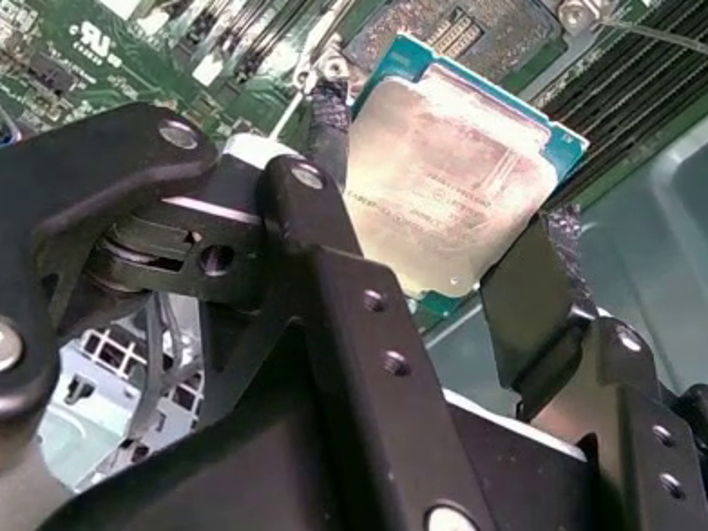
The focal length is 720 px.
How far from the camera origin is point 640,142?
0.267 meters

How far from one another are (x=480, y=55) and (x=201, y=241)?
0.175 m

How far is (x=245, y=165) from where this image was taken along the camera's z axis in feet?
0.389

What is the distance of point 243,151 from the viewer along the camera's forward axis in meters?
0.122

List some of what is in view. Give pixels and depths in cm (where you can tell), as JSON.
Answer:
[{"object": "thin lever", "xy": [678, 38]}, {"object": "cpu", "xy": [453, 182], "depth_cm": 14.3}]

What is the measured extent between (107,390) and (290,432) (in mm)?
196

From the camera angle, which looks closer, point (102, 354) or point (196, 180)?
point (196, 180)

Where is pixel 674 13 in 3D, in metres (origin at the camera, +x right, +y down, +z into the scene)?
(0.109, -0.086, 0.238)

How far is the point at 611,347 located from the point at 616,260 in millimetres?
151

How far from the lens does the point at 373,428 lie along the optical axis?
70 mm

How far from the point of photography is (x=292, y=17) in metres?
0.245

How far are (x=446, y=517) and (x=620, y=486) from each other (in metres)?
0.032

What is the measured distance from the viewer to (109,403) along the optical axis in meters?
0.250

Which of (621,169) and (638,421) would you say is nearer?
(638,421)

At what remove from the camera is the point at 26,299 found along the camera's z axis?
0.070 metres

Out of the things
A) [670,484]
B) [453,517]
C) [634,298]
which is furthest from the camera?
[634,298]

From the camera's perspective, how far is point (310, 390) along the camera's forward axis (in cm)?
8.1

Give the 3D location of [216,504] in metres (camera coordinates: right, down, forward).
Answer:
(-0.012, 0.021, 0.063)
